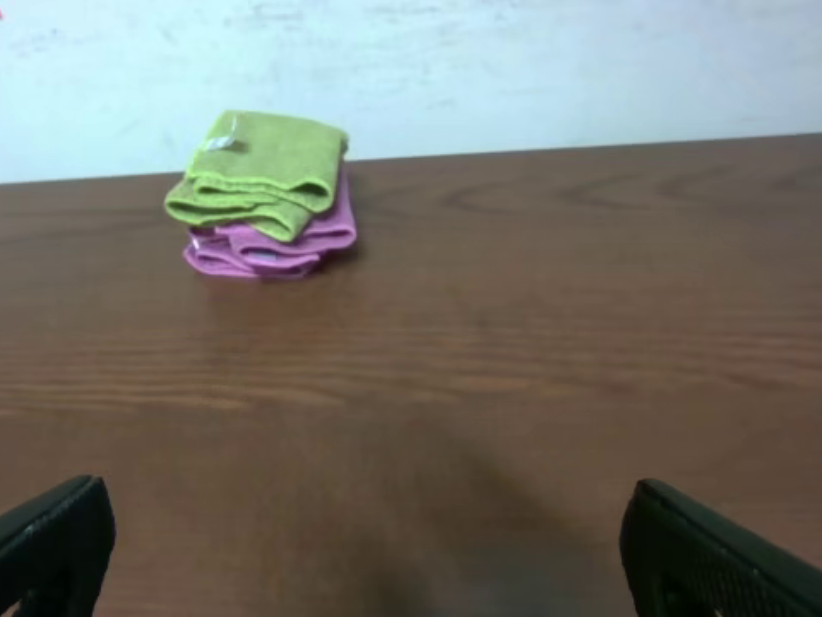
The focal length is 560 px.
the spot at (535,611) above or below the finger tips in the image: Below.
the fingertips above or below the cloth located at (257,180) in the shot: Below.
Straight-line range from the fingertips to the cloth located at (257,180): 35.7 centimetres.
